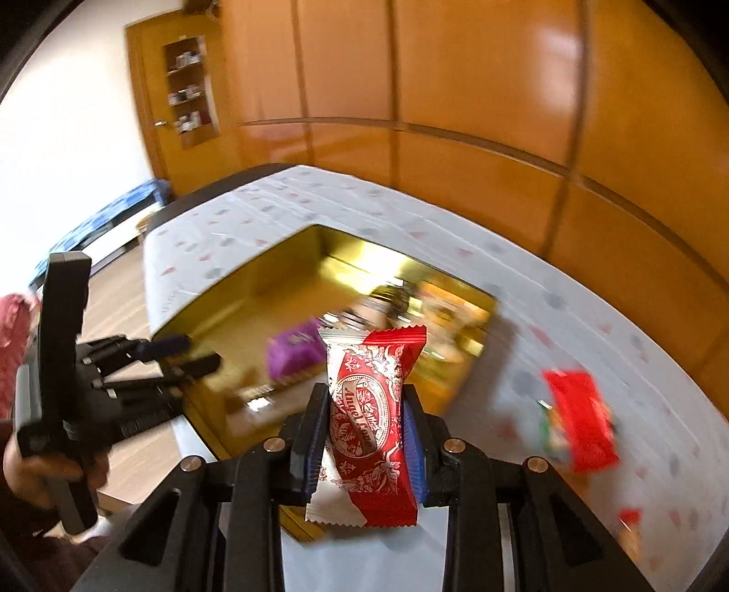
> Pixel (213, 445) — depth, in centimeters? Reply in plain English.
Pixel (213, 445) lies at roughly 17.5 cm from the camera.
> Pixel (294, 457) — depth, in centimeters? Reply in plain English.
Pixel (294, 457) lies at roughly 7.2 cm from the camera.
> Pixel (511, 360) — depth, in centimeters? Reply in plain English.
Pixel (511, 360) lies at roughly 28.0 cm from the camera.
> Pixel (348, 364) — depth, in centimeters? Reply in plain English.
Pixel (348, 364) lies at roughly 11.3 cm from the camera.
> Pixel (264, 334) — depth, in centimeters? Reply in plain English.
Pixel (264, 334) lies at roughly 31.8 cm from the camera.
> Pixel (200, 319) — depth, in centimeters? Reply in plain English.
Pixel (200, 319) lies at roughly 30.7 cm from the camera.
